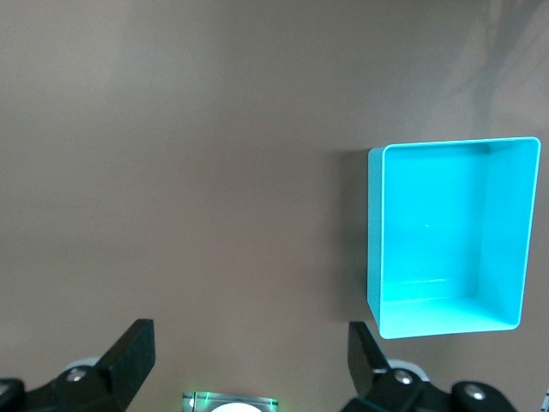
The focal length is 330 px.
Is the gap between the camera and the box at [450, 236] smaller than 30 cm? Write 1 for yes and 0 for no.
0

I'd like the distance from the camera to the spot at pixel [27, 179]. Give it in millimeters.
Maybe 533 mm.

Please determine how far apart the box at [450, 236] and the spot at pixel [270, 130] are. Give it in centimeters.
Roughly 36.5 cm in a straight line.

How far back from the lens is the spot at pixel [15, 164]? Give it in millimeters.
It's 527 mm away.

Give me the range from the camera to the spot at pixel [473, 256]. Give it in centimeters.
That's 58.9 cm.

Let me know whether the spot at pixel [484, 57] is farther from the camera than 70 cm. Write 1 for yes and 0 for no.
0

